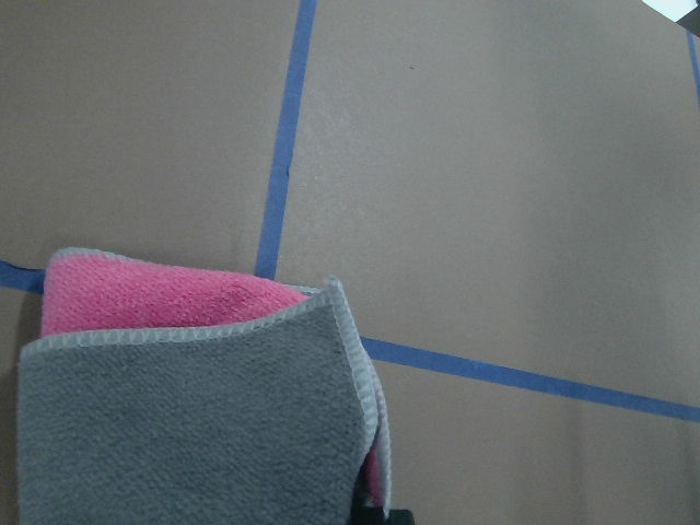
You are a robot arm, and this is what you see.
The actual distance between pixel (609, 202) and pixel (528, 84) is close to 10.7 cm.
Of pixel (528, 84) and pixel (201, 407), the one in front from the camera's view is pixel (201, 407).
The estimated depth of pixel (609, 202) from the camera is 38.1 cm.
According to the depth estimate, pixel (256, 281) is 21.1 cm from the camera.
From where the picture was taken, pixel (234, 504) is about 16.4 cm away.
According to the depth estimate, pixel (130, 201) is 22.5 cm from the camera.
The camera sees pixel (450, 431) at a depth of 26.2 cm.
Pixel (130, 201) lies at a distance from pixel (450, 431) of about 19.1 cm.
